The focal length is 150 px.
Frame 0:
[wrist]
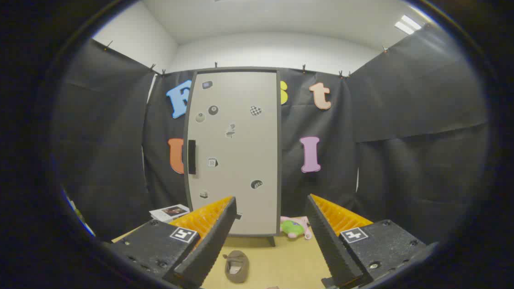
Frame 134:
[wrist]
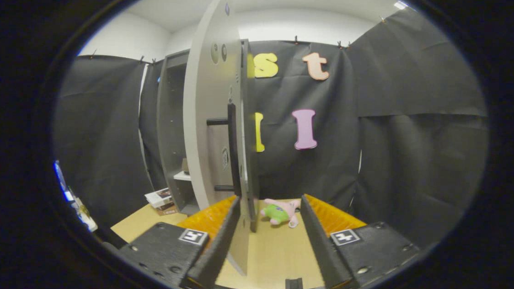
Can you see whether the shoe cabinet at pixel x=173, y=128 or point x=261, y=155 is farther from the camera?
point x=261, y=155
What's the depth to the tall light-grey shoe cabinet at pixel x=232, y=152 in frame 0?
roughly 55.6 cm
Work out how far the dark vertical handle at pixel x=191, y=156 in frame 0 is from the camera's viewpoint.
roughly 53.9 cm
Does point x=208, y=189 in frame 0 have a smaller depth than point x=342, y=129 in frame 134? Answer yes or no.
yes
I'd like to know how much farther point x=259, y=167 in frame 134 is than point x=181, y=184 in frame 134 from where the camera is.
roughly 38.0 cm
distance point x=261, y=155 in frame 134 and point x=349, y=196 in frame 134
roughly 81.4 cm
